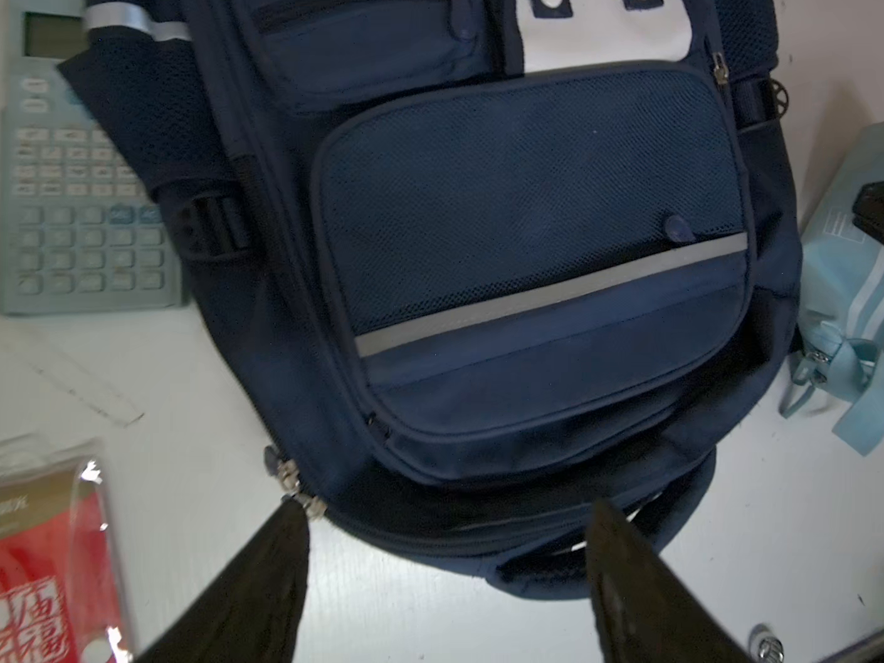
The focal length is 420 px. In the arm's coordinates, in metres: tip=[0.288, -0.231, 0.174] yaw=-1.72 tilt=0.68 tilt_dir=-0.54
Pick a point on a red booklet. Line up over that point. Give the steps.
Red booklet: pixel (5, 551)
Spot straight below the gripper: (381, 433)
Offset right in the image ~ -0.167 m
Offset up in the image ~ -0.049 m
Image right, in the arm's axes = (cos(yaw), sin(yaw)) = (cos(-1.72), sin(-1.72)) = (-0.149, -0.989)
Image up, in the arm's axes = (-sin(yaw), cos(yaw)) = (0.989, -0.149)
Move = offset right * image right + offset up * image up = -0.167 * (-0.149, -0.989) + (-0.049) * (0.989, -0.149) = (-0.024, 0.172) m
Target = tip + move = (0.288, -0.231) + (-0.024, 0.172) = (0.264, -0.059) m
Length of the move = sqrt((-0.024)**2 + 0.172**2) = 0.174 m
Lined up before the move (within 0.02 m)? 0.174 >= 0.02, so no
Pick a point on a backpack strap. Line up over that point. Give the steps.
Backpack strap: pixel (545, 575)
Spot straight below the gripper: (381, 433)
Offset right in the image ~ 0.086 m
Offset up in the image ~ -0.071 m
Image right, in the arm's axes = (cos(yaw), sin(yaw)) = (cos(-1.72), sin(-1.72)) = (-0.149, -0.989)
Image up, in the arm's axes = (-sin(yaw), cos(yaw)) = (0.989, -0.149)
Move = offset right * image right + offset up * image up = 0.086 * (-0.149, -0.989) + (-0.071) * (0.989, -0.149) = (-0.083, -0.074) m
Target = tip + move = (0.288, -0.231) + (-0.083, -0.074) = (0.205, -0.305) m
Length of the move = sqrt((-0.083)**2 + (-0.074)**2) = 0.111 m
Lined up before the move (within 0.02 m)? 0.111 >= 0.02, so no
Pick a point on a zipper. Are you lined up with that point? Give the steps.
Zipper: pixel (281, 14)
Spot straight below the gripper: (381, 433)
Offset right in the image ~ -0.053 m
Offset up in the image ~ 0.181 m
Image right, in the arm's axes = (cos(yaw), sin(yaw)) = (cos(-1.72), sin(-1.72)) = (-0.149, -0.989)
Image up, in the arm's axes = (-sin(yaw), cos(yaw)) = (0.989, -0.149)
Move = offset right * image right + offset up * image up = -0.053 * (-0.149, -0.989) + 0.181 * (0.989, -0.149) = (0.187, 0.025) m
Target = tip + move = (0.288, -0.231) + (0.187, 0.025) = (0.475, -0.206) m
Length of the move = sqrt(0.187**2 + 0.025**2) = 0.189 m
Lined up (within 0.02 m)? 0.189 >= 0.02, so no
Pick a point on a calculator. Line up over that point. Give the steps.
Calculator: pixel (84, 249)
Spot straight below the gripper: (381, 433)
Offset right in the image ~ -0.148 m
Offset up in the image ~ 0.086 m
Image right, in the arm's axes = (cos(yaw), sin(yaw)) = (cos(-1.72), sin(-1.72)) = (-0.149, -0.989)
Image up, in the arm's axes = (-sin(yaw), cos(yaw)) = (0.989, -0.149)
Move = offset right * image right + offset up * image up = -0.148 * (-0.149, -0.989) + 0.086 * (0.989, -0.149) = (0.107, 0.134) m
Target = tip + move = (0.288, -0.231) + (0.107, 0.134) = (0.395, -0.097) m
Length of the move = sqrt(0.107**2 + 0.134**2) = 0.171 m
Lined up before the move (within 0.02 m)? 0.171 >= 0.02, so no
